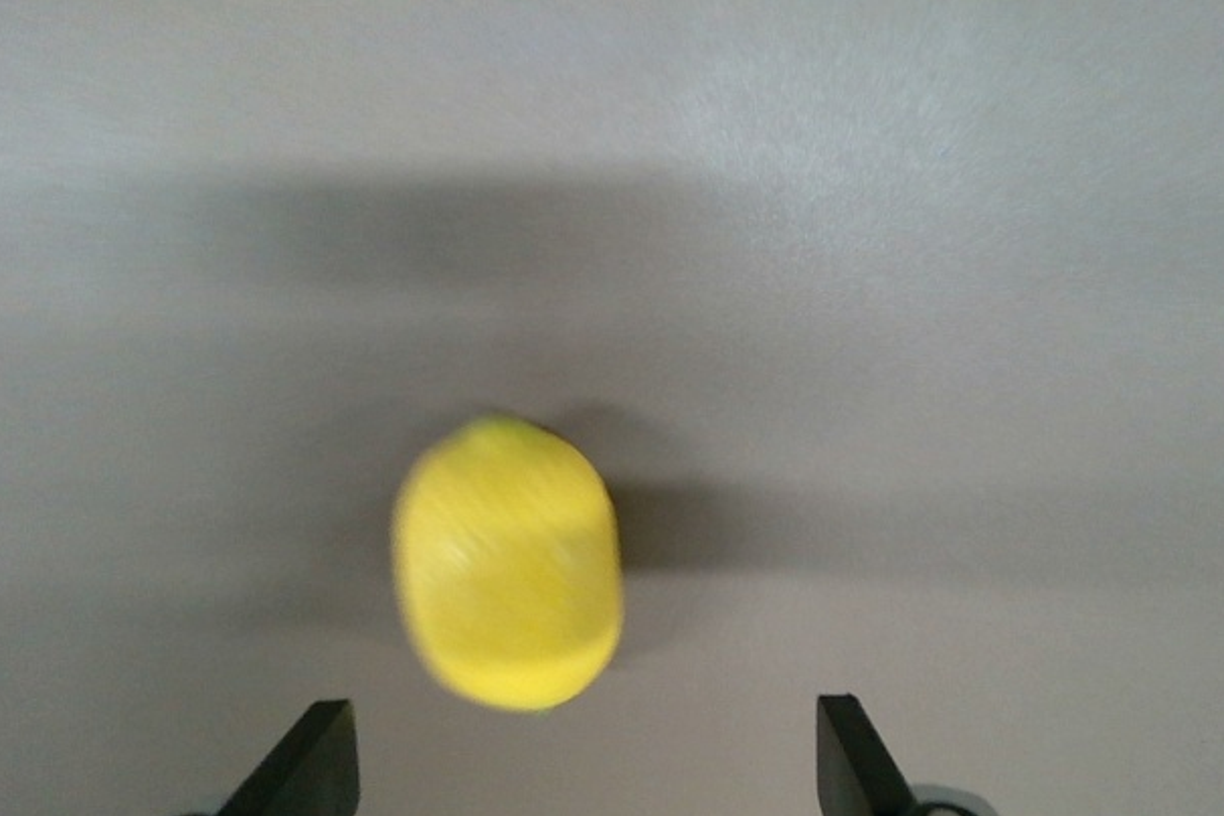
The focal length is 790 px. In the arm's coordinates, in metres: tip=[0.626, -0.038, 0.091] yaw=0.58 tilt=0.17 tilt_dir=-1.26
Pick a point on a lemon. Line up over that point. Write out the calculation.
Lemon: at (506, 569)
Spot straight below the gripper: (608, 582)
Error right in the picture ≈ -0.025 m
Error up in the picture ≈ 0.009 m
Picture right, in the arm's axes = (cos(yaw), sin(yaw)) = (cos(0.58), sin(0.58)) = (0.836, 0.548)
Picture up, in the arm's axes = (-sin(yaw), cos(yaw)) = (-0.548, 0.836)
Move = error right * picture right + error up * picture up = -0.025 * (0.836, 0.548) + 0.009 * (-0.548, 0.836) = (-0.026, -0.006) m
Target = tip + move = (0.626, -0.038) + (-0.026, -0.006) = (0.600, -0.044) m
Length of the move = sqrt((-0.026)^2 + (-0.006)^2) = 0.027 m
Lined up to begin with (within 0.02 m)? 0.027 >= 0.02, so no
